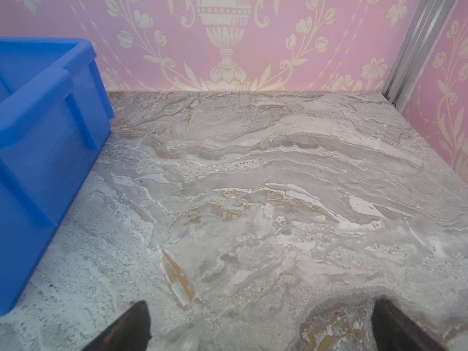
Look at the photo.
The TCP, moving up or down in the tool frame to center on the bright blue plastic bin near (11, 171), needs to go 2.8 centimeters up.
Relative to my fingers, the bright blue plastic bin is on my left.
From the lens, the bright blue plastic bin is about 14.9 centimeters away.
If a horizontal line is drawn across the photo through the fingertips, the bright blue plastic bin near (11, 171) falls above it.
